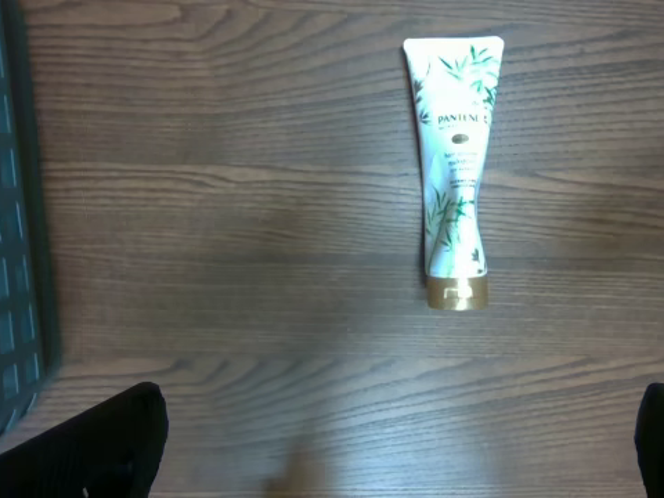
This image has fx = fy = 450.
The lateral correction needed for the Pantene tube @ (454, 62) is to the right.
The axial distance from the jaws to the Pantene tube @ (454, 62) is 30.2 cm.
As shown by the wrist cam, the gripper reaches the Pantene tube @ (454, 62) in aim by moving up.
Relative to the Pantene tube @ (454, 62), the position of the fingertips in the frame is lower.
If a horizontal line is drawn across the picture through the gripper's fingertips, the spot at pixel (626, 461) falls below it.
